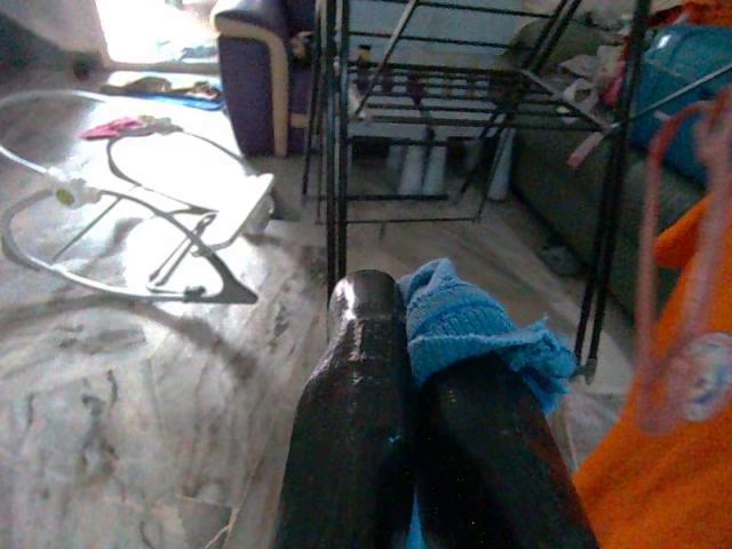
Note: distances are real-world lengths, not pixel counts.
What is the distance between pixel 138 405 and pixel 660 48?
4.272 ft

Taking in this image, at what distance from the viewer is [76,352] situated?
0.926m

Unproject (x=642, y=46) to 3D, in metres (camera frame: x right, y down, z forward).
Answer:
(0.501, -0.418, 0.849)

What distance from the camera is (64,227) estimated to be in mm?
1219

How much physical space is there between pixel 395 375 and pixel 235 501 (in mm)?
801

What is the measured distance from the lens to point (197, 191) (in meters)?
1.421

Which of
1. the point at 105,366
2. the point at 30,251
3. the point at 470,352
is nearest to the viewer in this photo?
the point at 470,352

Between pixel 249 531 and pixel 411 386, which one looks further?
pixel 249 531

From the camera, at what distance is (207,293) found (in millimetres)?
1045

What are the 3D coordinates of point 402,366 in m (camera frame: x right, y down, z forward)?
(0.004, 0.013, 0.064)

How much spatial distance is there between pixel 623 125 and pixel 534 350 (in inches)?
37.85

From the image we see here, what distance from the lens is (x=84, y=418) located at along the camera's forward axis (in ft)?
2.696

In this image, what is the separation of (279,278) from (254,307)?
0.116 metres

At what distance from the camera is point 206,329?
3.317 ft

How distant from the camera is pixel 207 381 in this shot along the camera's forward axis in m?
0.911

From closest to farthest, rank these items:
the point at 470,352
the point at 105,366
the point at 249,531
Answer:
the point at 470,352
the point at 249,531
the point at 105,366

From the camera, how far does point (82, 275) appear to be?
1.095m

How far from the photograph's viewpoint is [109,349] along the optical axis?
940 mm

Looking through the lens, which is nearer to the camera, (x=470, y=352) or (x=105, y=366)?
(x=470, y=352)

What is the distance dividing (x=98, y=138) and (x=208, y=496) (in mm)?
1385

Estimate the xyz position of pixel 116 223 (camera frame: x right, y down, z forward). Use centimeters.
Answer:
(-69.5, -13.5, 126.1)

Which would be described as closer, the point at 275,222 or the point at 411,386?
the point at 411,386

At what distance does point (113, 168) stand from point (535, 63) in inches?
46.46
